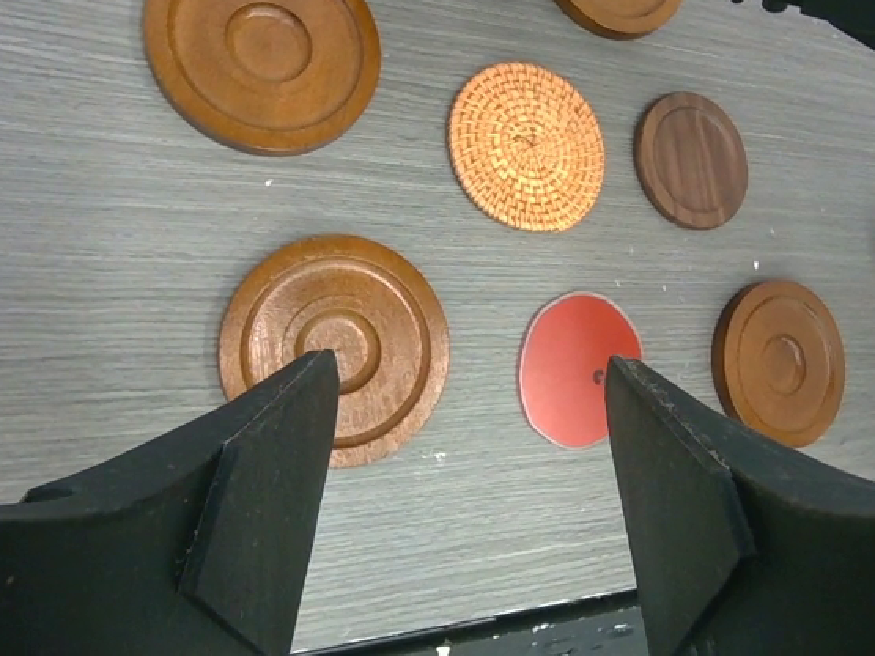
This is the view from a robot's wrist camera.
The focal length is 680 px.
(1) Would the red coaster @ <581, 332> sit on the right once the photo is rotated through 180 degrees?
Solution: No
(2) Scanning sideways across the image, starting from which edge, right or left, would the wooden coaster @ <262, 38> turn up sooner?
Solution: Left
